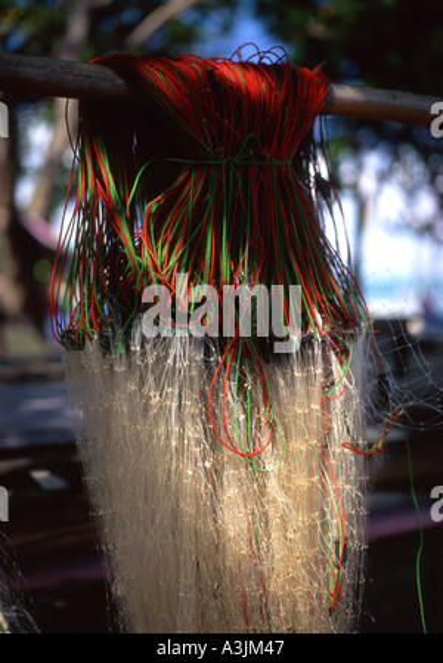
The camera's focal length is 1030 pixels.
Depth of the spot at pixel (138, 378) from the viewer? Answer in m.
Roughly 1.25 m
The spot at pixel (157, 68) is less than 2.7 m from camera, true? Return a boolean.
True
is the camera less than 0.5 m away from the bundle of string near (216, 403)
Return a boolean.
False
What's the z-distance of the white fishing net near (220, 496) from the camera? Answer in m.
Roughly 1.24 m
